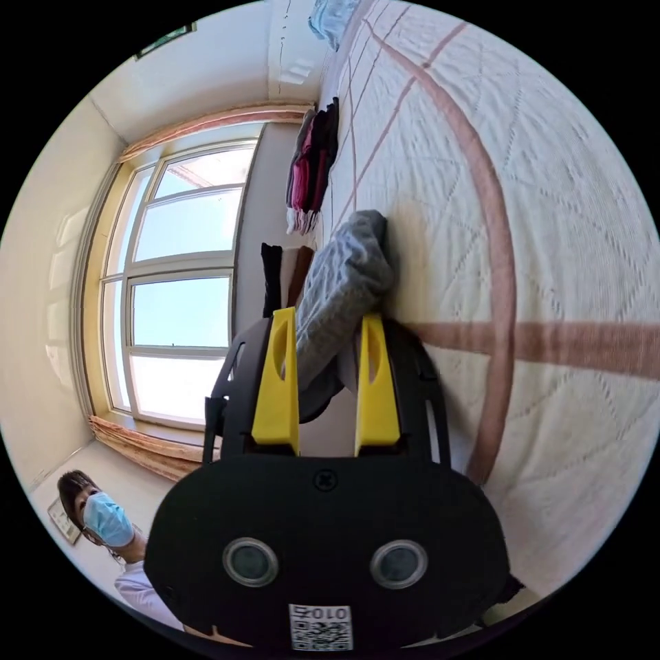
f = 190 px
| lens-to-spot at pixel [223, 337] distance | 140 cm |
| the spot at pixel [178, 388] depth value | 133 cm |
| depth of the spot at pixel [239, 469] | 4 cm |
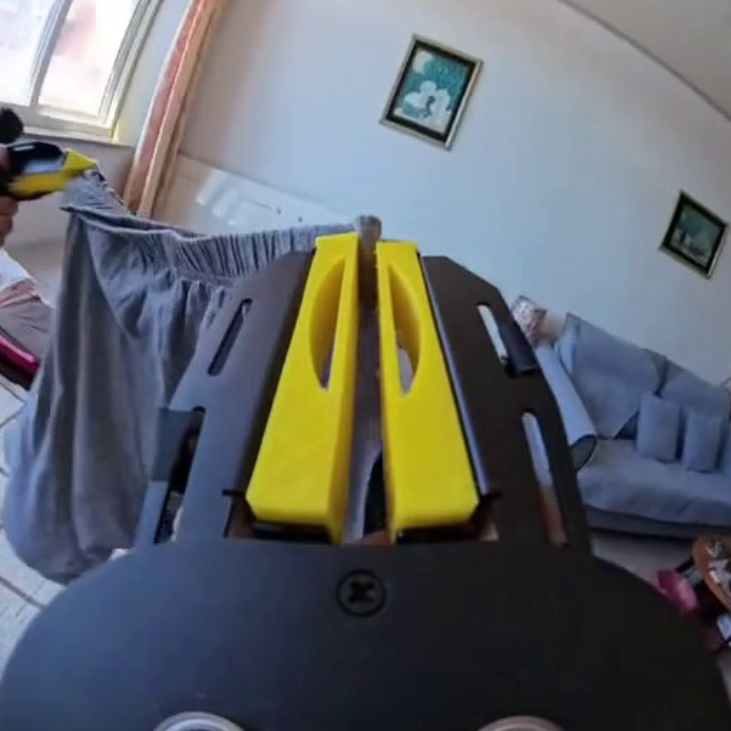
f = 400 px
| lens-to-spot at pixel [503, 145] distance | 200 cm |
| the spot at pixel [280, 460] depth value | 7 cm |
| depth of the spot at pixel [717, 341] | 234 cm |
